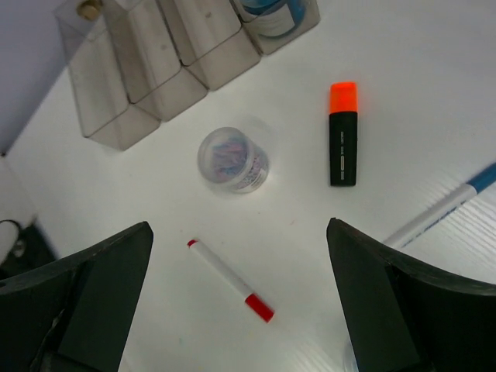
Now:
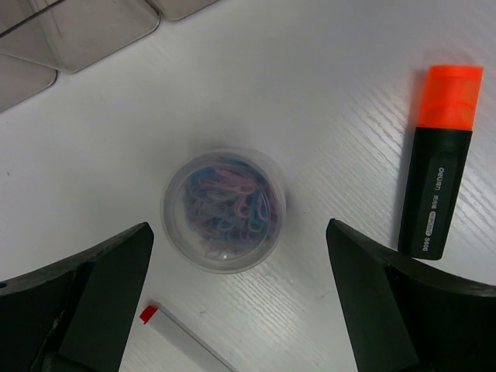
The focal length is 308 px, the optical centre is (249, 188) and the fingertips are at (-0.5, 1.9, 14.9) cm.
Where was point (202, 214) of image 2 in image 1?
[219, 165]
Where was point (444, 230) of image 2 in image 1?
[353, 167]
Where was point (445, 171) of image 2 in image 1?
[345, 133]
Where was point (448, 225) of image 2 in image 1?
[355, 163]
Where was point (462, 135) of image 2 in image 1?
[352, 114]
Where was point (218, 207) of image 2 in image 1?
[225, 160]
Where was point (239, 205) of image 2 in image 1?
[235, 157]
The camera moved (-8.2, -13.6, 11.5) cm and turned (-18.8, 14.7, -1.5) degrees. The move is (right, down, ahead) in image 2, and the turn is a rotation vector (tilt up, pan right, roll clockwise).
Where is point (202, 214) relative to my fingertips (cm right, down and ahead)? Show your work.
Match in image 1: (219, 165)
Lens distortion: small
Without the rotation = (219, 165) rotated by (18.8, -14.7, 1.5) degrees = (130, 49)
Shift in y = 49 - 214 = -165 px
Pixels from centre = 49 - 188 = -139 px
Depth = (focal length * move down - pixels from centre * move ahead) / shift = (308 * (-13.6) - (-139) * 11.5) / (-165) = (-4188.8 - (-1598.5)) / (-165) = -2590.3 / (-165) = 15.7 cm
Right of the camera = (x - centre x) * depth / focal length = (202 - 249) * 15.7 / 308 = -2.4 cm
Down from the camera = (y - centre y) * depth / focal length = (214 - 188) * 15.7 / 308 = 1.3 cm
Offset = (right, down, depth) - fingertips = (-2.4, 1.3, 15.7) - (-0.5, 1.9, 14.9) = (-1.9, -0.6, 0.8) cm
Between the fingers? maybe
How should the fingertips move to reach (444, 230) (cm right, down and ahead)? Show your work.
Match in image 1: (353, 167)
Lens distortion: small
Without the rotation = (353, 167) rotated by (18.8, -14.7, 1.5) degrees = (276, 65)
Shift in x = 276 - 444 = -168 px
Pixels from centre = 276 - 249 = 27 px
Depth = (focal length * move right - pixels from centre * move ahead) / shift = (308 * (-8.2) - 27 * 11.5) / (-168) = (-2525.6 - 310.5) / (-168) = -2836.1 / (-168) = 16.9 cm
Right of the camera ~ 10.9 cm
Down from the camera ~ 2.4 cm
Offset = (right, down, depth) - fingertips = (10.9, 2.4, 16.9) - (-0.5, 1.9, 14.9) = (11.4, 0.5, 2.0) cm
Between the fingers? no
